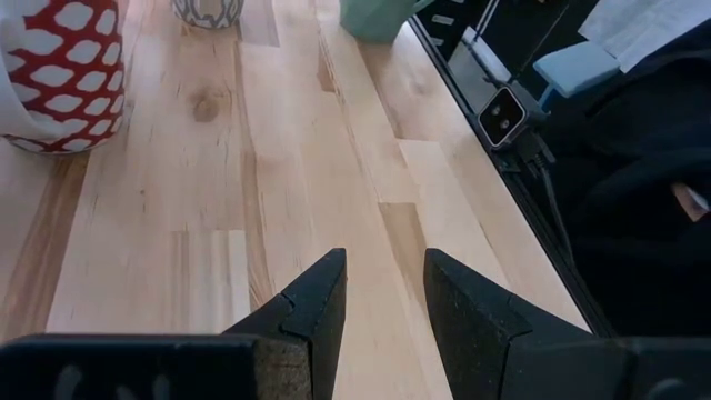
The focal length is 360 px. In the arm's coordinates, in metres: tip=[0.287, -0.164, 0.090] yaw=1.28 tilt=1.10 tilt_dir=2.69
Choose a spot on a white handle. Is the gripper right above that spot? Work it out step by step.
White handle: at (20, 126)
Spot straight below the gripper: (320, 367)
Error right in the picture ≈ -0.150 m
Error up in the picture ≈ 0.070 m
Picture right, in the arm's axes = (cos(yaw), sin(yaw)) = (cos(1.28), sin(1.28)) = (0.287, 0.958)
Picture up, in the arm's axes = (-sin(yaw), cos(yaw)) = (-0.958, 0.287)
Move = error right * picture right + error up * picture up = -0.150 * (0.287, 0.958) + 0.070 * (-0.958, 0.287) = (-0.110, -0.124) m
Target = tip + move = (0.287, -0.164) + (-0.110, -0.124) = (0.177, -0.288) m
Length of the move = sqrt((-0.110)^2 + (-0.124)^2) = 0.166 m
Lined up (within 0.02 m)? 0.166 >= 0.02, so no
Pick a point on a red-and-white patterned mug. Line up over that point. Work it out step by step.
Red-and-white patterned mug: at (62, 78)
Spot straight below the gripper: (320, 367)
Error right in the picture ≈ -0.146 m
Error up in the picture ≈ 0.098 m
Picture right, in the arm's axes = (cos(yaw), sin(yaw)) = (cos(1.28), sin(1.28)) = (0.287, 0.958)
Picture up, in the arm's axes = (-sin(yaw), cos(yaw)) = (-0.958, 0.287)
Move = error right * picture right + error up * picture up = -0.146 * (0.287, 0.958) + 0.098 * (-0.958, 0.287) = (-0.136, -0.112) m
Target = tip + move = (0.287, -0.164) + (-0.136, -0.112) = (0.151, -0.276) m
Length of the move = sqrt((-0.136)^2 + (-0.112)^2) = 0.176 m
Lined up already (within 0.02 m)? 0.176 >= 0.02, so no
